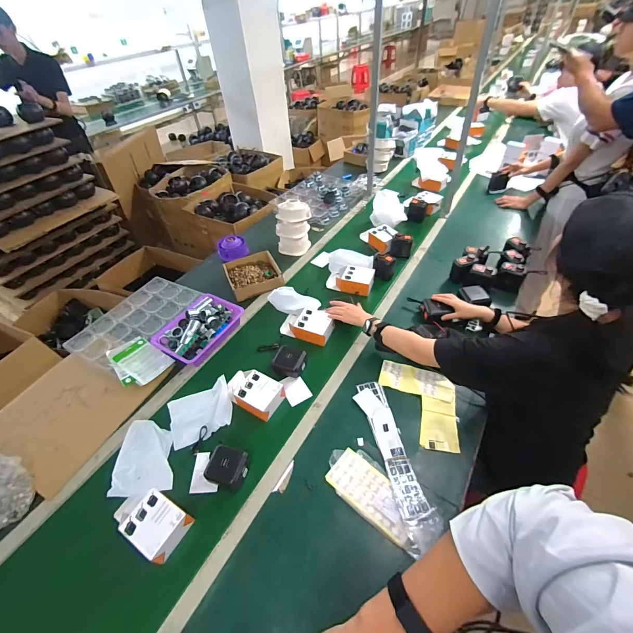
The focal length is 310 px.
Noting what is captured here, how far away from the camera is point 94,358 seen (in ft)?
3.492

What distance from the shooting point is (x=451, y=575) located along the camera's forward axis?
1.062 ft

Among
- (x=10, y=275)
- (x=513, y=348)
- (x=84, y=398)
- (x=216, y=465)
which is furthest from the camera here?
(x=10, y=275)

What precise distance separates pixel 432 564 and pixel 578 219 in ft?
2.118

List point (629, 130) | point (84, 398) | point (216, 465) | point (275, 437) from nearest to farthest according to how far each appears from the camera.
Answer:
point (216, 465), point (275, 437), point (84, 398), point (629, 130)

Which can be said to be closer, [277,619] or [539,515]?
[539,515]

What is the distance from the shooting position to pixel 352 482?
0.748 m

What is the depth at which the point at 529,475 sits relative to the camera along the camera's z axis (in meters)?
0.721

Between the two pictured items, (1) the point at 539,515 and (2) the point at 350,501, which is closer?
(1) the point at 539,515

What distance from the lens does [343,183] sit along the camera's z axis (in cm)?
186.7

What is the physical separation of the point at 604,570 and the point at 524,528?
0.079m

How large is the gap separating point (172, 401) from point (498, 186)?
2004mm

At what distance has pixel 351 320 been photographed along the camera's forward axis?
1.040m

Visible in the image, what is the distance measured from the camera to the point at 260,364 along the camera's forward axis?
1.004 m

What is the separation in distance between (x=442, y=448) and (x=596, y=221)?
59.1 cm

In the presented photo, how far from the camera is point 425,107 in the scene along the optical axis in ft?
7.596

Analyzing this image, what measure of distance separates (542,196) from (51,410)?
2.274 meters

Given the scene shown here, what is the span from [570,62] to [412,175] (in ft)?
3.347

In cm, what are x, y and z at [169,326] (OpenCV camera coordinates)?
(-53.8, 3.9, 111.4)

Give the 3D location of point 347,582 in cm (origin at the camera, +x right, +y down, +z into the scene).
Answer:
(6.3, 53.8, 60.8)

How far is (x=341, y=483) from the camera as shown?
748 millimetres

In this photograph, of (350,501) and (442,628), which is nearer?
(442,628)

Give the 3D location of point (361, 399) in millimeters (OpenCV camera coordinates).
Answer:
(133, 245, 901)
